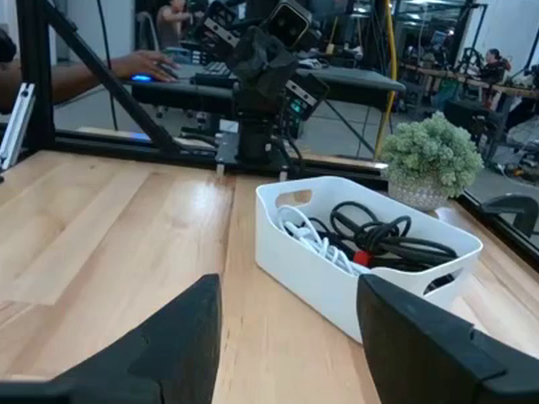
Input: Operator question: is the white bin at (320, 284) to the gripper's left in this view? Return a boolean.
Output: false
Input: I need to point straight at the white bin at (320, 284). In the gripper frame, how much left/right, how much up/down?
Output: right: 47 mm, then down: 135 mm
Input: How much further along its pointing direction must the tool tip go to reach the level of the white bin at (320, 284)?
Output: ~239 mm
